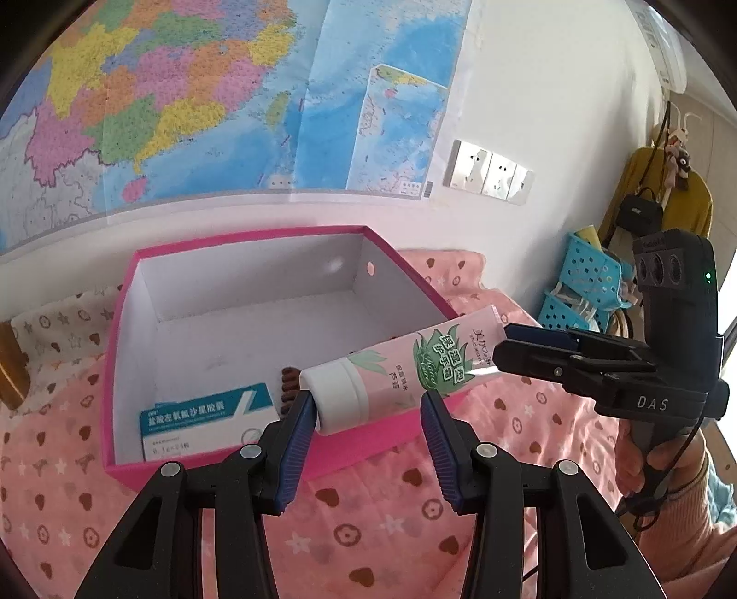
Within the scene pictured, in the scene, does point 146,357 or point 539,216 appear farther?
point 539,216

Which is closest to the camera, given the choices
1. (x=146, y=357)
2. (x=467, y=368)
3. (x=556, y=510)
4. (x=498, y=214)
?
(x=556, y=510)

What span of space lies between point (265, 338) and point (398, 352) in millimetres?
226

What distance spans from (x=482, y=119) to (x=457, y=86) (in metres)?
0.081

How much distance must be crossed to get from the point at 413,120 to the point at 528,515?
0.497 metres

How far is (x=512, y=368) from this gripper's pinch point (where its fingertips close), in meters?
0.080

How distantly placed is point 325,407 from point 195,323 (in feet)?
0.914

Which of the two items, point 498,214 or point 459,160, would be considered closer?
point 459,160

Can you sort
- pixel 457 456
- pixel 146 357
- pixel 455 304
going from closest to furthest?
pixel 457 456, pixel 146 357, pixel 455 304

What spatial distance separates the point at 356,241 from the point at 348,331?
12.0cm

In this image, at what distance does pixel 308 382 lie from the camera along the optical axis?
117mm

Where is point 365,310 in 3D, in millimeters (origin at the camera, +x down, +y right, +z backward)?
(-19, -6, -395)

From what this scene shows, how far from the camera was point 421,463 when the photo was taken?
24.6 centimetres

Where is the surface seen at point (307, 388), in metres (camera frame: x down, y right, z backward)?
(0.027, -0.026, -0.117)

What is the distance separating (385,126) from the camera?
0.311m

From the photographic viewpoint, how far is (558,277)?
85.3cm

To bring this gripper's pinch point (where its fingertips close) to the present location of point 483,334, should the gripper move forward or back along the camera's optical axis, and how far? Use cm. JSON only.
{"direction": "forward", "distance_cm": 3.4}

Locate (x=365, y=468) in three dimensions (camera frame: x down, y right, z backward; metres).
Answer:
(0.130, -0.004, -0.233)

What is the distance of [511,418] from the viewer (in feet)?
0.998

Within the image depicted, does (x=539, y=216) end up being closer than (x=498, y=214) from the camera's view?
No

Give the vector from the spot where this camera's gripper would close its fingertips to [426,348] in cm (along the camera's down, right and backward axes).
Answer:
(-2.2, 3.0, -1.5)

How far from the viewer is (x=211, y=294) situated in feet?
1.017

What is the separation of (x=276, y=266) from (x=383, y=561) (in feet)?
1.097

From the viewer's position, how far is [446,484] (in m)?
0.075

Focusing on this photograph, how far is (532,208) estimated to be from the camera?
0.552 meters

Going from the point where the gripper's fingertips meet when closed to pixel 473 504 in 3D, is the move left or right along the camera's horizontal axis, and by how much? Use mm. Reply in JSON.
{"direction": "right", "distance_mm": 28}

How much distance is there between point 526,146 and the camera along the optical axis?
426 mm
